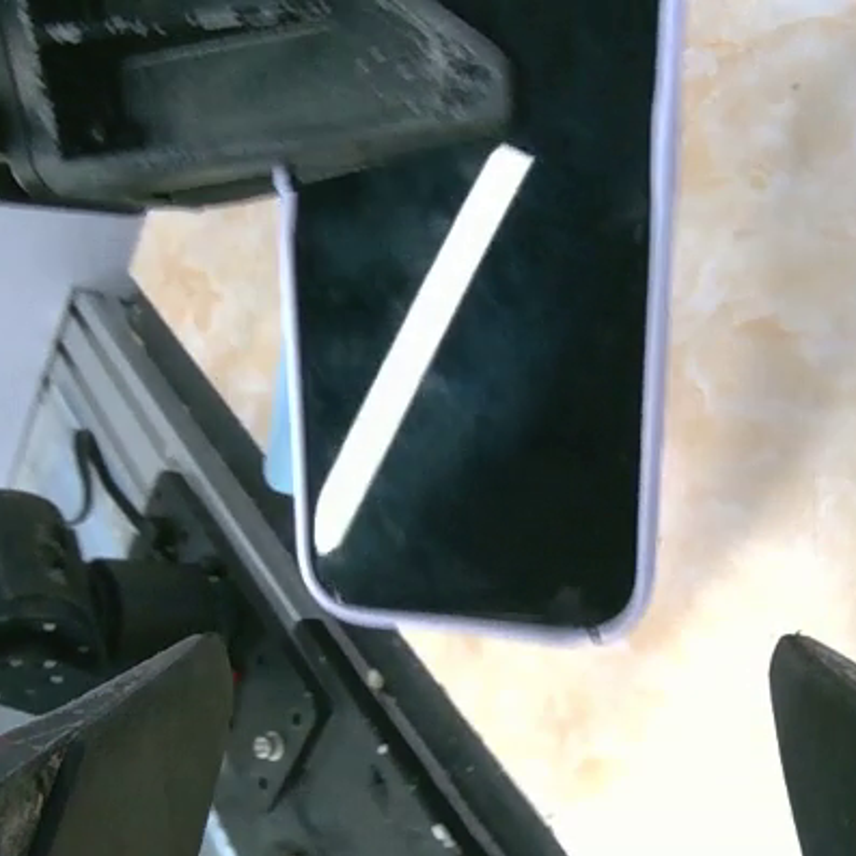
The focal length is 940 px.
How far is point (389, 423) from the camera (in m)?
0.19
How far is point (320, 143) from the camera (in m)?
0.16
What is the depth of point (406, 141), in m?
0.16
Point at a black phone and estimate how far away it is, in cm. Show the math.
Position in the image: (477, 253)
Edge pixels: (288, 301), (665, 321)
Size in the image = √((665 − 288)² + (321 − 301)²) = 378 px
Real size ≈ 7.3 cm
Distance = focal length × real size ÷ size in the image = 940 × 7.3 ÷ 378 = 18.2 cm
